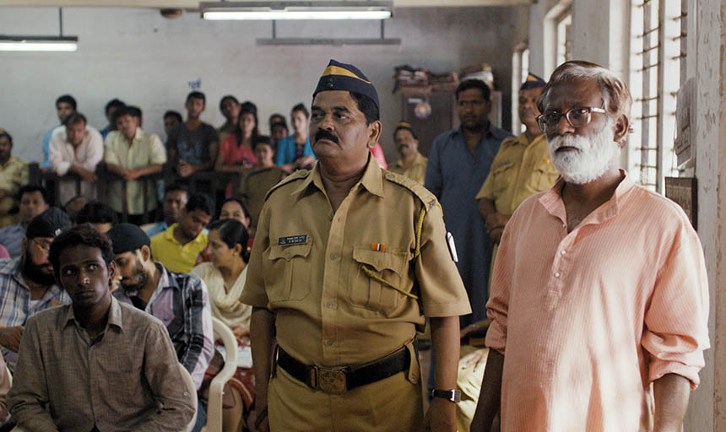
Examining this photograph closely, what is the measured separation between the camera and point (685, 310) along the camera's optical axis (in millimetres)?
1656

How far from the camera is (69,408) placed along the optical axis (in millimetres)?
2545

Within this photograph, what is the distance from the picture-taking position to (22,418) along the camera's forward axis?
97.1 inches

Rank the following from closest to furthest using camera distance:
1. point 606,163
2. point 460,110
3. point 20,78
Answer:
1. point 606,163
2. point 460,110
3. point 20,78

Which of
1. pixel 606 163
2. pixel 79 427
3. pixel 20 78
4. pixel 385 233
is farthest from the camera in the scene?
pixel 20 78

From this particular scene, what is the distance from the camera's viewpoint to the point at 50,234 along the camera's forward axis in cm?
371

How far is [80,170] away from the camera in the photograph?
8.05 metres

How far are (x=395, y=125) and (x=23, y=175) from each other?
5006 mm

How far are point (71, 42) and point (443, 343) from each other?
793 centimetres

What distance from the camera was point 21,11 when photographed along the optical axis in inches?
409

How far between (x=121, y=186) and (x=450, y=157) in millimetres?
4691

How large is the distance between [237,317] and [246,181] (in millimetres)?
3477

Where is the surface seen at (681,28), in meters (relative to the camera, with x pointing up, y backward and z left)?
(1.00, -3.83, -1.69)

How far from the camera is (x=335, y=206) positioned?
2.25 metres

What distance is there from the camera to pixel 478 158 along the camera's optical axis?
474cm

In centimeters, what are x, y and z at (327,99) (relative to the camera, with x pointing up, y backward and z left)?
(35, -220, 11)

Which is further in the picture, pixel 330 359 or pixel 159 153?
pixel 159 153

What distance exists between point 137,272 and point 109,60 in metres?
8.19

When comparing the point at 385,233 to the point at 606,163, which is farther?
the point at 385,233

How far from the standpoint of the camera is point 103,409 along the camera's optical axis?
8.38 ft

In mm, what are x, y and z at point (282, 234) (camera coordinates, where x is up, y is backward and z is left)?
(-59, -2234, 250)

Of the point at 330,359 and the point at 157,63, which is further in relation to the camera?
the point at 157,63

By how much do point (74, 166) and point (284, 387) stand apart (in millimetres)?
6647
